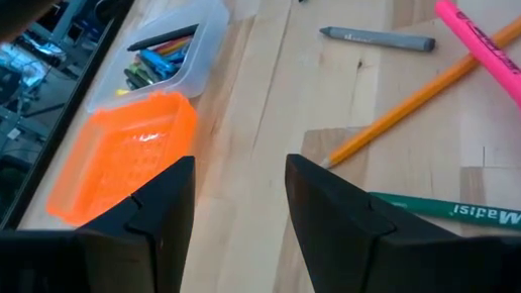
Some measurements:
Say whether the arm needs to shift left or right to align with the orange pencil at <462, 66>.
The orange pencil at <462, 66>? right.

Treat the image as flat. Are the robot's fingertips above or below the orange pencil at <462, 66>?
In the image, the robot's fingertips are below the orange pencil at <462, 66>.

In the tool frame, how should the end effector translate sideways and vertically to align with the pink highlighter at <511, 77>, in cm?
Move the gripper 12.7 centimetres to the right and 2.1 centimetres up.

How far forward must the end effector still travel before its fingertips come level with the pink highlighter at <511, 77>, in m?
0.049 metres in the pointing direction.

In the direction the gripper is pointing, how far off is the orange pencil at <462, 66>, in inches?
Estimated 3.1 inches.

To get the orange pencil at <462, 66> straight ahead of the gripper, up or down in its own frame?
For pointing at the orange pencil at <462, 66>, the required vertical shift in gripper coordinates is up.

